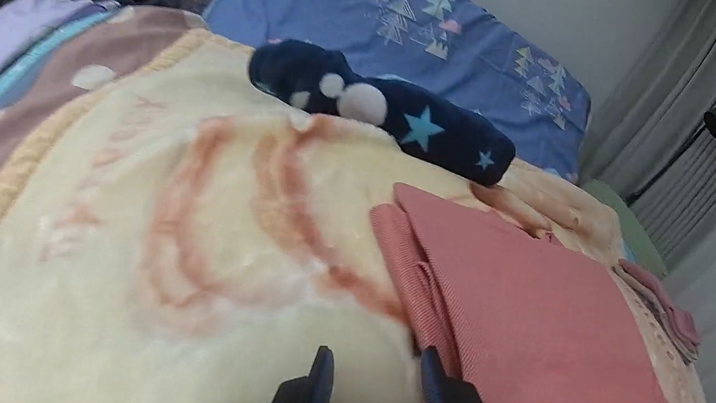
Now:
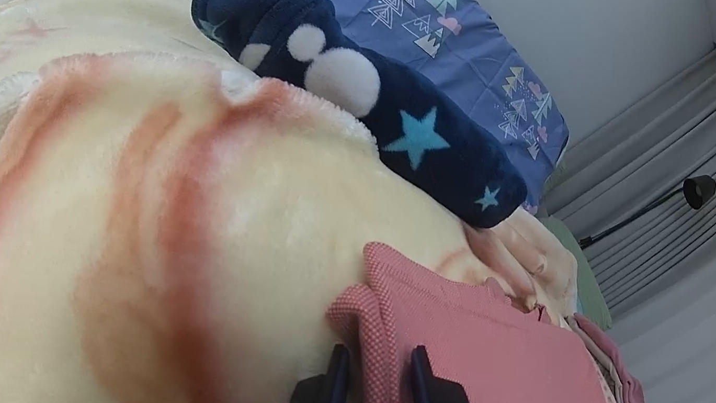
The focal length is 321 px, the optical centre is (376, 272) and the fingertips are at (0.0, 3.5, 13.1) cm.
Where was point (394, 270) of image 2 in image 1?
[414, 196]
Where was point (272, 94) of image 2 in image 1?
[320, 123]
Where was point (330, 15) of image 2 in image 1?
[343, 63]
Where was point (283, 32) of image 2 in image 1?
[315, 81]
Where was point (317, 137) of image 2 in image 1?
[352, 142]
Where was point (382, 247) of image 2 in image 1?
[404, 185]
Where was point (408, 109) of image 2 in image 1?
[408, 111]
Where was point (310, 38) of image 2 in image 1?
[333, 82]
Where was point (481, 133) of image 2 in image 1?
[466, 114]
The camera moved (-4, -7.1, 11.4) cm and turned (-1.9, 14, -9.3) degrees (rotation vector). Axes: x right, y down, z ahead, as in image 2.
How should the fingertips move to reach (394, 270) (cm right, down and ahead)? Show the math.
In image 1: (414, 196)
Lens distortion: small
Corrected for the turn = (414, 196) rotated by (1.9, -14, 9.3) degrees = (348, 186)
Disparity in y = 186 - 270 = -84 px
Pixels from centre = 186 - 272 = -86 px
Depth = (focal length · move down - pixels from centre · move ahead) / disparity = (321 · (-7.1) - (-86) · 11.4) / (-84) = (-2279.1 - (-980.4)) / (-84) = -1298.7 / (-84) = 15.5 cm
Right of the camera = (x - centre x) · depth / focal length = (394 - 376) · 15.5 / 321 = 0.9 cm
Down from the camera = (y - centre y) · depth / focal length = (270 - 272) · 15.5 / 321 = -0.1 cm
Offset = (right, down, depth) - fingertips = (0.9, -0.1, 15.5) - (0.0, 3.5, 13.1) = (0.9, -3.6, 2.4) cm
Would closing now pinch that exact spot? no
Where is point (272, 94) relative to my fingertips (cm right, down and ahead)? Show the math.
In image 1: (320, 123)
Lens distortion: too large to triangulate
Depth ≈ 14.3 cm
Right of the camera ≈ -5.5 cm
Down from the camera ≈ -9.3 cm
Offset = (right, down, depth) - fingertips = (-5.5, -9.3, 14.3) - (0.0, 3.5, 13.1) = (-5.5, -12.8, 1.2) cm
Would closing now pinch that exact spot? no
